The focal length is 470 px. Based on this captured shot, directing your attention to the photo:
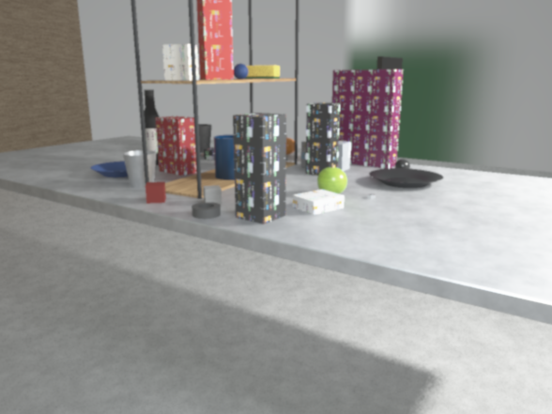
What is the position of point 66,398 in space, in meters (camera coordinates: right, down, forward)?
(-0.665, 0.607, 1.485)

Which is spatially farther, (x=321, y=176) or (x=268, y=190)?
(x=321, y=176)

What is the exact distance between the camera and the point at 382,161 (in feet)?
4.68

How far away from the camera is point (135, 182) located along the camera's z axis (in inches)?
46.47

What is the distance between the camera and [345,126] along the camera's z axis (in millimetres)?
1475

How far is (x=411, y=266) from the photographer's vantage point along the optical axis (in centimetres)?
70.5

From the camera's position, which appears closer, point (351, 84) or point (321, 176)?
point (321, 176)

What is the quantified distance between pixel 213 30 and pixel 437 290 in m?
0.83

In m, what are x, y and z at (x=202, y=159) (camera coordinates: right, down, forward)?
(-0.250, -0.163, 1.594)

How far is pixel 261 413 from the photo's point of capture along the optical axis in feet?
4.67

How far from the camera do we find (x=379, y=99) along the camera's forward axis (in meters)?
1.39

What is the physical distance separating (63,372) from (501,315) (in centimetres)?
173.3

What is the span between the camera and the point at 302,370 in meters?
1.63

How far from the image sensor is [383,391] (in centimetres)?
152.5

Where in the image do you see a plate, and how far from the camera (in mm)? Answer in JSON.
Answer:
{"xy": [406, 176], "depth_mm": 1286}

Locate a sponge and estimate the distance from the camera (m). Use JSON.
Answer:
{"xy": [263, 72], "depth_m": 1.361}

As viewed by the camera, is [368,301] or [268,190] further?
[368,301]

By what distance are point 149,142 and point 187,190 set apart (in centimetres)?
40.3

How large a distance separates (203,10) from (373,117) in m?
0.58

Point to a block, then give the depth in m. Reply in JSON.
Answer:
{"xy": [212, 193], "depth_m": 1.027}

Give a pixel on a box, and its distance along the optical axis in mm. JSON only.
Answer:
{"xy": [260, 166], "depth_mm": 873}
